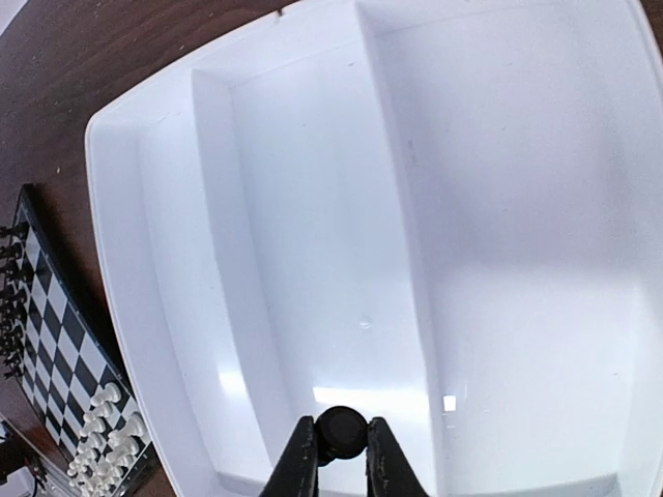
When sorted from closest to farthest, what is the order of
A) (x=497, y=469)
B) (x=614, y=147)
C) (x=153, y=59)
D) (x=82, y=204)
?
1. (x=614, y=147)
2. (x=497, y=469)
3. (x=153, y=59)
4. (x=82, y=204)

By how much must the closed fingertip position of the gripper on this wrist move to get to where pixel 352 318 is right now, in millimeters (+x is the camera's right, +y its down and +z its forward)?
(6, -21, 68)

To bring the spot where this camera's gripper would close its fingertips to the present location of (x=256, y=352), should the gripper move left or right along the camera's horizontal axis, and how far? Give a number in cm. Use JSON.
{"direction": "left", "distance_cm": 4.3}

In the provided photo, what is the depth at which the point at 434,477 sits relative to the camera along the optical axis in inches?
6.11

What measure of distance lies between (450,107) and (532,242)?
0.218ft

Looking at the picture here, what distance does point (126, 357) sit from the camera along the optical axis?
6.61 inches

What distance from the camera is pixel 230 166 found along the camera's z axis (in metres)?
0.169

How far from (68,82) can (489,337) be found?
14.60 inches

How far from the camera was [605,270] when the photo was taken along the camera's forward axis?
0.395 feet

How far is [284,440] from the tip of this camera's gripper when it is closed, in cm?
11.3

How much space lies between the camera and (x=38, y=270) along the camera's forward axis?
9.54 inches

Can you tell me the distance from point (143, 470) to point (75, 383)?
0.101 meters

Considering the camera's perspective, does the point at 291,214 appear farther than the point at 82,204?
No

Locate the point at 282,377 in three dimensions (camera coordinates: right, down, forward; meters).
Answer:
(-0.029, 0.070, 0.177)

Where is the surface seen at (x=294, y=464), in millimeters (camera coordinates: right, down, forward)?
(-9, 48, 67)

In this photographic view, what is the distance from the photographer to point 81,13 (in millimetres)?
221

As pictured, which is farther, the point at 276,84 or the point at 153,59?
the point at 153,59

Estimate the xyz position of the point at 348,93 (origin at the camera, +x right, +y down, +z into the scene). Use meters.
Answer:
(0.006, -0.068, 0.148)

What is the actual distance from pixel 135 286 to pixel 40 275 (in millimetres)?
163

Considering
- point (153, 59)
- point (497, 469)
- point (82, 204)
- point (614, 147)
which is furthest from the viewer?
point (82, 204)

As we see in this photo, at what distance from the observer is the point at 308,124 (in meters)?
0.156

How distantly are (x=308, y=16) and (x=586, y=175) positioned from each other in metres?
0.131

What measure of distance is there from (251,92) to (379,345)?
0.138 m

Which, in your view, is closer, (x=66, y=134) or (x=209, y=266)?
(x=209, y=266)

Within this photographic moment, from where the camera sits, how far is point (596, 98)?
4.46 inches

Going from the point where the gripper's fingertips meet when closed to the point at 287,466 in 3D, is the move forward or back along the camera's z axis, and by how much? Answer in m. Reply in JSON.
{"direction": "back", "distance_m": 0.026}

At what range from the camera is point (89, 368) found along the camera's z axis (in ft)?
0.741
